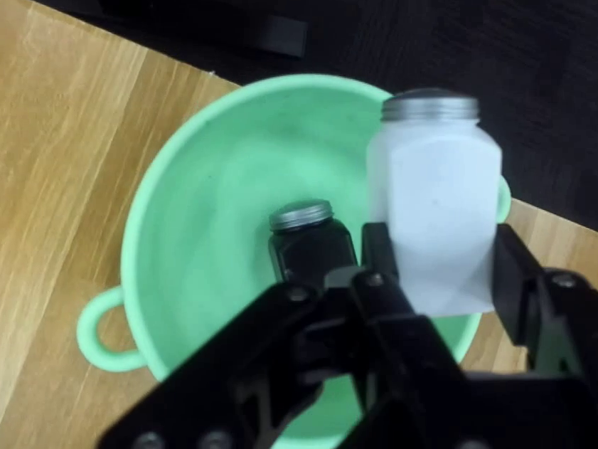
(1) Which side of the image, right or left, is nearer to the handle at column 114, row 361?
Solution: left
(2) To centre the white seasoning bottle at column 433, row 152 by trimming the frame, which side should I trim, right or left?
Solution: left
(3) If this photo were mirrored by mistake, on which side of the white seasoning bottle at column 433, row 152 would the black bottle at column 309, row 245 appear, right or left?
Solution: right
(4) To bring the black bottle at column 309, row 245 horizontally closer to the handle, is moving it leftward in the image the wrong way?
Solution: no
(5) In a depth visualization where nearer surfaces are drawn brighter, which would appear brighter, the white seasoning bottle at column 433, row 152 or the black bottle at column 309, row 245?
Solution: the white seasoning bottle
